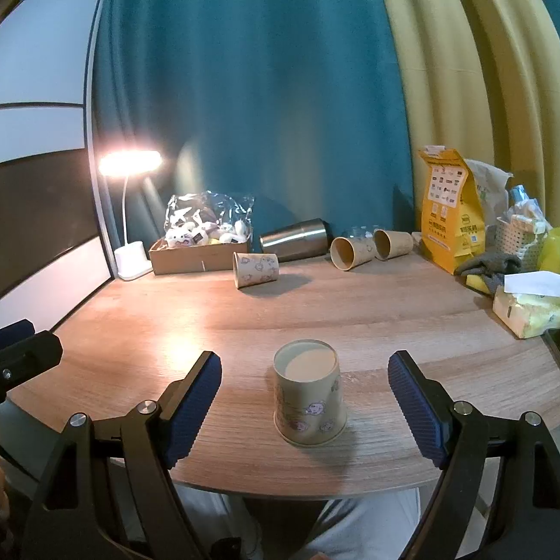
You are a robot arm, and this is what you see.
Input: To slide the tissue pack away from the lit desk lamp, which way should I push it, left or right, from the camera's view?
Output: right
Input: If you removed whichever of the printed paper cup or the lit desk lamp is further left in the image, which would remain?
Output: the printed paper cup
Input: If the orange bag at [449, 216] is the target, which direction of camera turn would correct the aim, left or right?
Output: right
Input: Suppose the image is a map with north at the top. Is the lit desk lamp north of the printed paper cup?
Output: yes
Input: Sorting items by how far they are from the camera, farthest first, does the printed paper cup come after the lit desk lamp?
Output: yes
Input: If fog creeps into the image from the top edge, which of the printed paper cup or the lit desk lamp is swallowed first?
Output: the lit desk lamp
